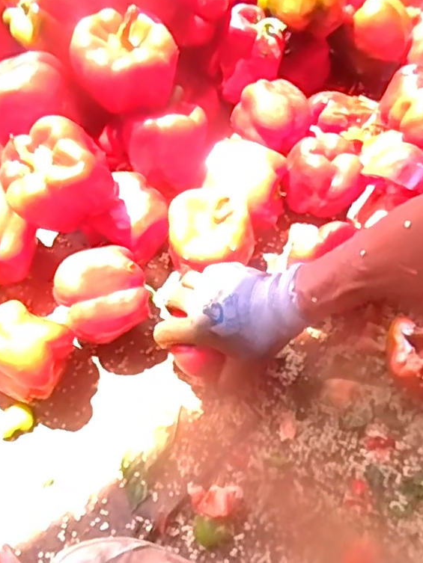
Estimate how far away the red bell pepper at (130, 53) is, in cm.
60.3
